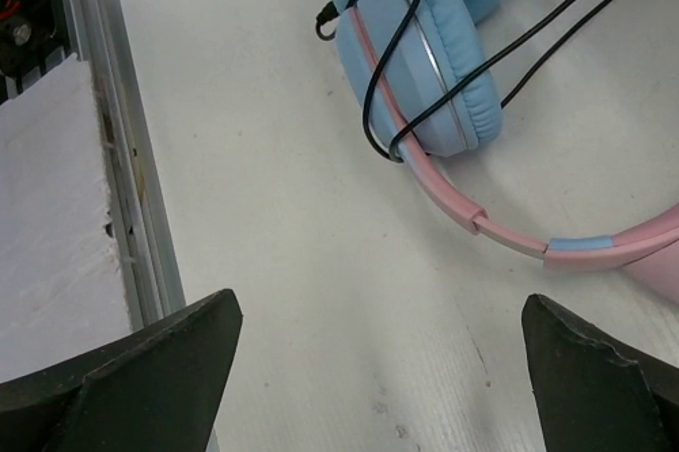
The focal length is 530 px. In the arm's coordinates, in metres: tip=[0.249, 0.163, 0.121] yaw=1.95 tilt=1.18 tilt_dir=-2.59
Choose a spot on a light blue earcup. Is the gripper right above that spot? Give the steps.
Light blue earcup: pixel (439, 50)
Where the gripper would land: (475, 339)
Offset right in the picture ≈ 0.009 m (measured parallel to the ground, though from here the point appears left of the landing spot)
Offset up in the picture ≈ 0.099 m
Picture right, in the arm's axes = (cos(yaw), sin(yaw)) = (cos(1.95), sin(1.95)) = (-0.370, 0.929)
Picture up, in the arm's axes = (-sin(yaw), cos(yaw)) = (-0.929, -0.370)
Move = offset right * picture right + offset up * picture up = 0.009 * (-0.370, 0.929) + 0.099 * (-0.929, -0.370) = (-0.095, -0.028) m
Target = tip + move = (0.249, 0.163) + (-0.095, -0.028) = (0.154, 0.135) m
Distance to move = sqrt((-0.095)^2 + (-0.028)^2) = 0.099 m
Lined up (within 0.02 m)? 0.099 >= 0.02, so no
